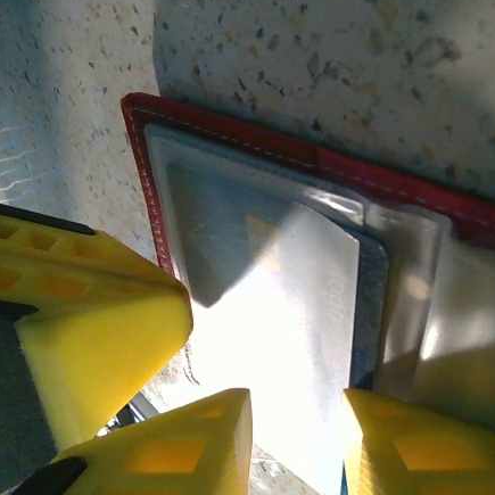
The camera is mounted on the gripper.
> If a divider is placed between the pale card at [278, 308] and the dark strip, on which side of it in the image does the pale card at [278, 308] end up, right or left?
left
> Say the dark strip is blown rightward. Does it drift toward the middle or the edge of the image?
the edge
